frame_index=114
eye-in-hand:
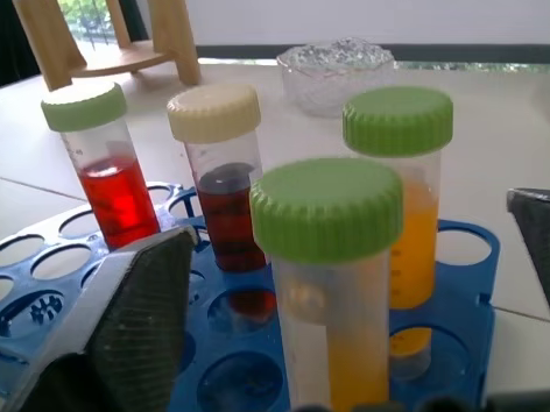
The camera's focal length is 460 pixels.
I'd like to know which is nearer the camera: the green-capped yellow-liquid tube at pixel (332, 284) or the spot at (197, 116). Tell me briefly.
The closer one is the green-capped yellow-liquid tube at pixel (332, 284).
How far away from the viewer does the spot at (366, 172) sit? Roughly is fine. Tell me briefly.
Estimated at 10 centimetres.
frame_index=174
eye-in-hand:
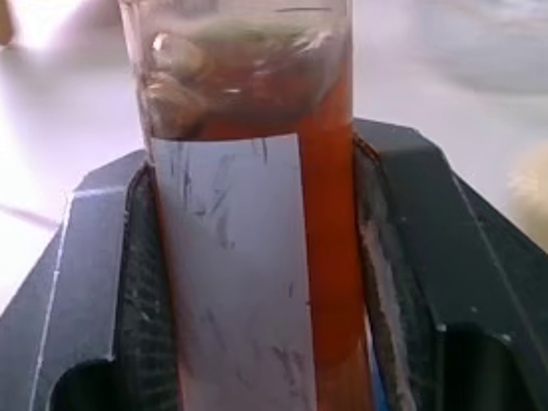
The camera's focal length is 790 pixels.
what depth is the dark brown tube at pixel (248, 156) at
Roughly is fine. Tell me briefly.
Looks like 8 centimetres.
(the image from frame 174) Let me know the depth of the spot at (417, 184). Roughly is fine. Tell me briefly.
8 centimetres or so.
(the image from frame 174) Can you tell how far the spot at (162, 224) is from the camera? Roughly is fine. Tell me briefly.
Depth: 9 centimetres.
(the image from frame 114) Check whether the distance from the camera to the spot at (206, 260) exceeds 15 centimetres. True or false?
True.
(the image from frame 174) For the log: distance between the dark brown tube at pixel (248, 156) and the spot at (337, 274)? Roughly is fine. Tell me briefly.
It's about 2 centimetres.
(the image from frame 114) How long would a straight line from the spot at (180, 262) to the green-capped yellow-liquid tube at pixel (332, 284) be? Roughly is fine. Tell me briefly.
About 3 centimetres apart.
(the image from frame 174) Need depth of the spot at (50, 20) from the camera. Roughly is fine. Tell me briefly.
The camera is 65 centimetres from the spot at (50, 20).
